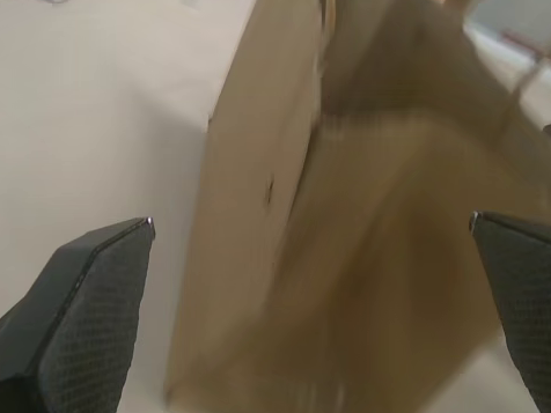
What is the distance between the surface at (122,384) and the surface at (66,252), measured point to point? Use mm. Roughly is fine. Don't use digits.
twenty-five millimetres
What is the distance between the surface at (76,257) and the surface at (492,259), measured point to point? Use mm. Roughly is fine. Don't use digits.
eighty-one millimetres
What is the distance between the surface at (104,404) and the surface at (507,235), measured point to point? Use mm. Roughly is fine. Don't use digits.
eighty millimetres
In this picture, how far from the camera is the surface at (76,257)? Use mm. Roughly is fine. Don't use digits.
seventy-four millimetres
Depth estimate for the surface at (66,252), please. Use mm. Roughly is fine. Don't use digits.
seventy-six millimetres
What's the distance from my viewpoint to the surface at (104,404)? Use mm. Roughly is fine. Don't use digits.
seventy-two millimetres
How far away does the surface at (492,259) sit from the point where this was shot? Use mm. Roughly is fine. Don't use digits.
ninety-six millimetres
